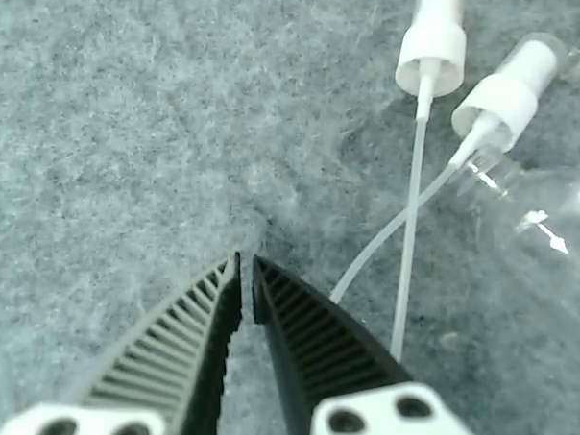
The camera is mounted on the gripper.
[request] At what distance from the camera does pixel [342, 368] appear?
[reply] 3.5 inches
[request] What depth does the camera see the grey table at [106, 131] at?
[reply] 6.1 inches
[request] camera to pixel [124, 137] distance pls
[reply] 6.0 inches
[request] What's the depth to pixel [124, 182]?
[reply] 5.9 inches
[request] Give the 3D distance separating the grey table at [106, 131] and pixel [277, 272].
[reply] 3.3 inches
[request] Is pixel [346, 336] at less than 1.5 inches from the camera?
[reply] No
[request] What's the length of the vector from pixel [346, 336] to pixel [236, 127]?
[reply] 3.4 inches
